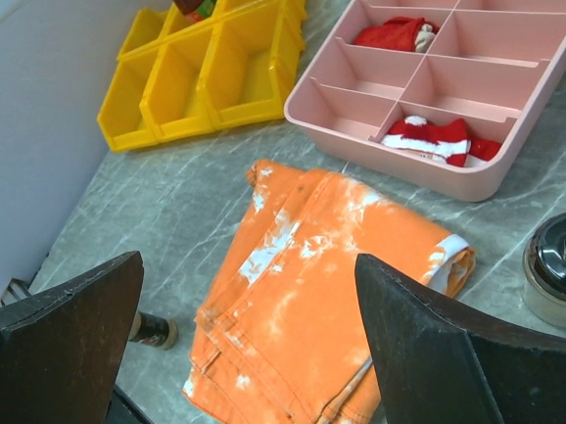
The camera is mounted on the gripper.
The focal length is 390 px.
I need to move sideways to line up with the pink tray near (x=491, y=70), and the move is 8.8 inches to the right.
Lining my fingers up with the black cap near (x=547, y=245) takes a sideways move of 7.4 inches to the right.
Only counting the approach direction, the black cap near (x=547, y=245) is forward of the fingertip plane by 2.4 inches.
